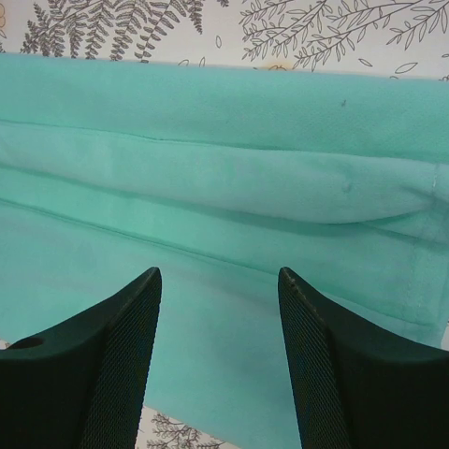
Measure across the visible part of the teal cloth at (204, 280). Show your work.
Actual size ≈ 22.0 cm
Opposite edges: (192, 424), (222, 69)
Size in the image = √((222 − 192)² + (424 − 69)²) = 356 px
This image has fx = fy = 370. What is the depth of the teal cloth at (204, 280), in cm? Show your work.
Distance = focal length × actual size ÷ size in the image = 370 × 22.0 ÷ 356 = 22.9 cm
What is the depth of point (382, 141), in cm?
17.4
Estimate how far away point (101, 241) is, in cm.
25.1
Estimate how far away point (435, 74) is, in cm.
16.3
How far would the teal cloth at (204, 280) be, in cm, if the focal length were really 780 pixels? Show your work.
Distance = focal length × actual size ÷ size in the image = 780 × 22.0 ÷ 356 = 48.2 cm
